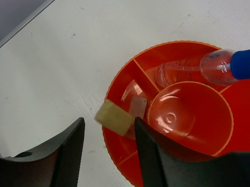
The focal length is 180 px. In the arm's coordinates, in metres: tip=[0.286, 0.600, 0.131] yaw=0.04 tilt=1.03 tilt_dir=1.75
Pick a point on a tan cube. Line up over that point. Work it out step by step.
Tan cube: at (115, 117)
Where the gripper would land: (113, 117)
Error right in the picture ≈ 0.001 m
Error up in the picture ≈ -0.001 m
Picture right, in the arm's axes = (cos(yaw), sin(yaw)) = (cos(0.04), sin(0.04)) = (0.999, 0.040)
Picture up, in the arm's axes = (-sin(yaw), cos(yaw)) = (-0.040, 0.999)
Move = error right * picture right + error up * picture up = 0.001 * (0.999, 0.040) + (-0.001) * (-0.040, 0.999) = (0.001, -0.001) m
Goal = tip + move = (0.286, 0.600) + (0.001, -0.001) = (0.287, 0.599) m
Distance to move = sqrt(0.001^2 + (-0.001)^2) = 0.001 m
Lined up to begin with (within 0.02 m)? 0.001 < 0.02, so yes
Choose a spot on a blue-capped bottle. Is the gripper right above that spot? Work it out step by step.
Blue-capped bottle: at (196, 69)
Where the gripper would land: (113, 117)
Error right in the picture ≈ 0.076 m
Error up in the picture ≈ 0.043 m
Picture right, in the arm's axes = (cos(yaw), sin(yaw)) = (cos(0.04), sin(0.04)) = (0.999, 0.040)
Picture up, in the arm's axes = (-sin(yaw), cos(yaw)) = (-0.040, 0.999)
Move = error right * picture right + error up * picture up = 0.076 * (0.999, 0.040) + 0.043 * (-0.040, 0.999) = (0.074, 0.046) m
Goal = tip + move = (0.286, 0.600) + (0.074, 0.046) = (0.360, 0.646) m
Distance to move = sqrt(0.074^2 + 0.046^2) = 0.087 m
Lined up (within 0.02 m)? 0.087 >= 0.02, so no
